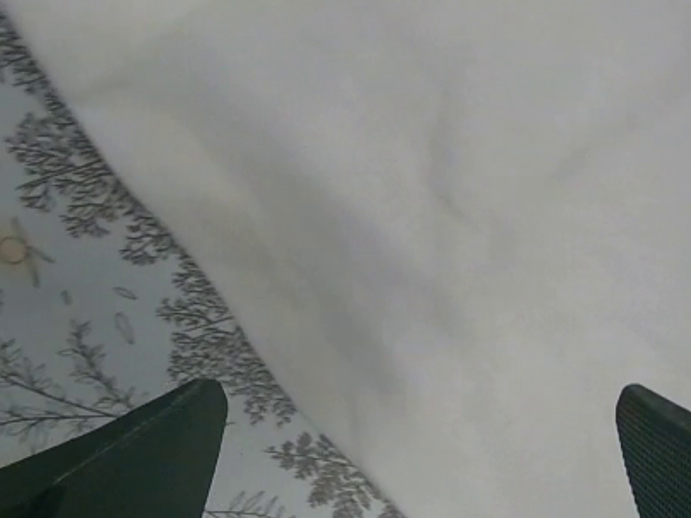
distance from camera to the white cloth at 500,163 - 20.2 cm
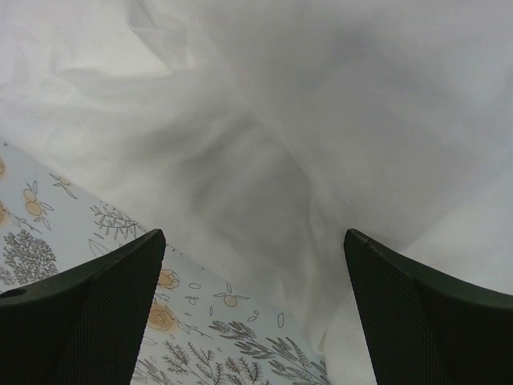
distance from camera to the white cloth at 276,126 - 15.3 cm
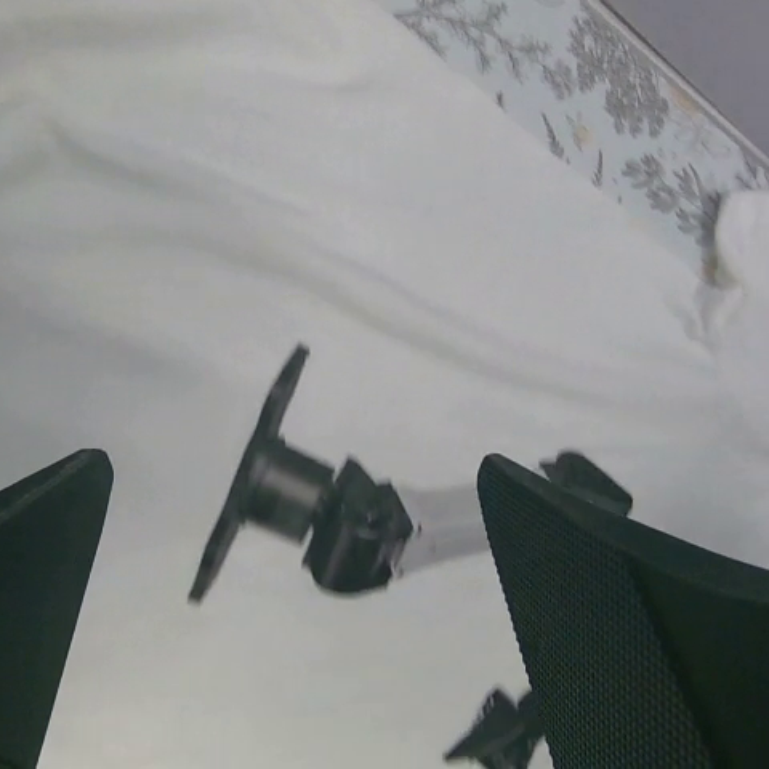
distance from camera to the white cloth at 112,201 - 23.5 cm
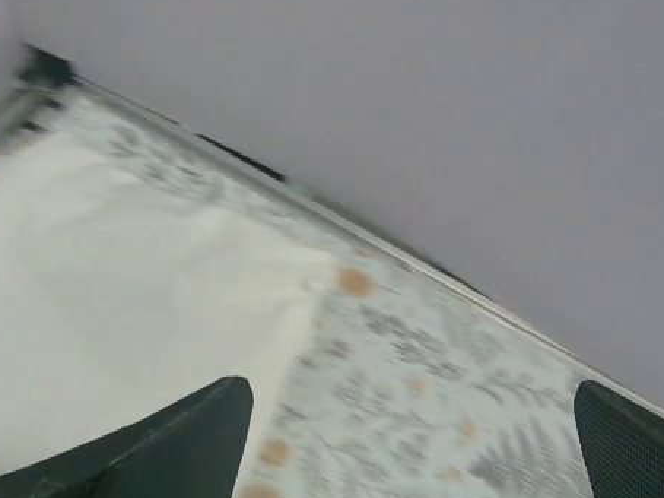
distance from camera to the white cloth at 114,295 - 40.7 cm
